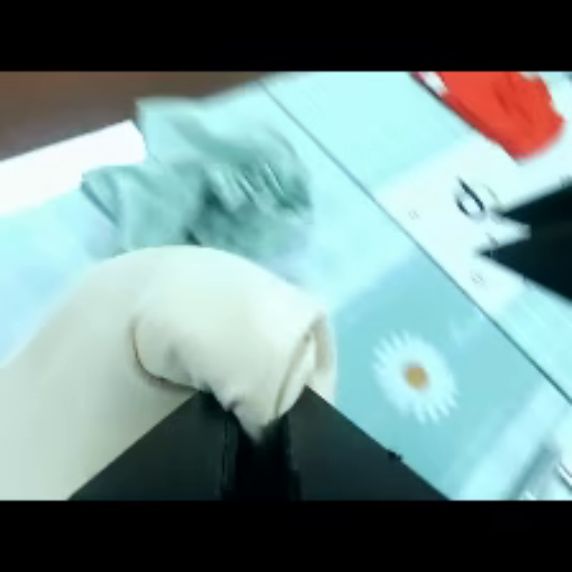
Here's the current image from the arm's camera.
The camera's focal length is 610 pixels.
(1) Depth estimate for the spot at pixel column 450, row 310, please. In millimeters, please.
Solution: 822 mm
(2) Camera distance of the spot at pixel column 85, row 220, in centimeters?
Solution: 69.4 cm
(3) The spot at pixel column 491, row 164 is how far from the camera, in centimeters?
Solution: 104.1 cm
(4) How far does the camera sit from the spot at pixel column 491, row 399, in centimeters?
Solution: 76.9 cm
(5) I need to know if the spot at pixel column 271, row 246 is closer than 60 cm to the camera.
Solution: Nope
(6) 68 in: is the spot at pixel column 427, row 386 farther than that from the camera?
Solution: Nope
